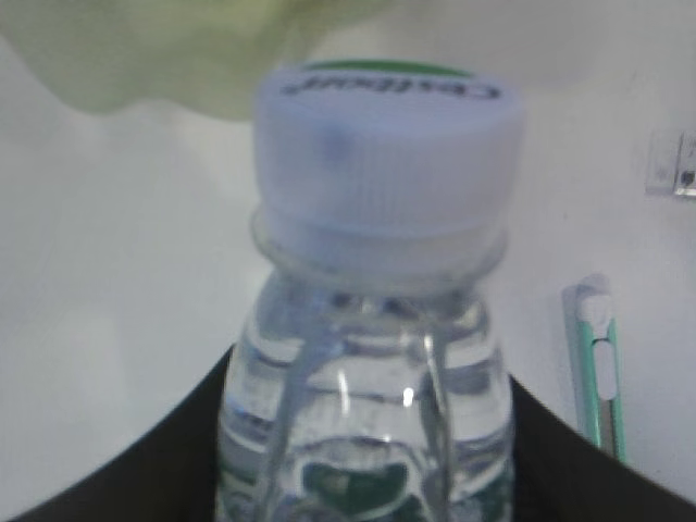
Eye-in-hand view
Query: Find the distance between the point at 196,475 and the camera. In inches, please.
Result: 3
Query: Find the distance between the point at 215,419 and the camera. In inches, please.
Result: 3
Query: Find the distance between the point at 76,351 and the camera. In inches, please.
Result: 12
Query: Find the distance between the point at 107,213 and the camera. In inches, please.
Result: 12
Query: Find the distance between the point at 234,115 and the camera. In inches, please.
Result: 11
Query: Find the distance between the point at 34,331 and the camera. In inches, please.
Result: 12
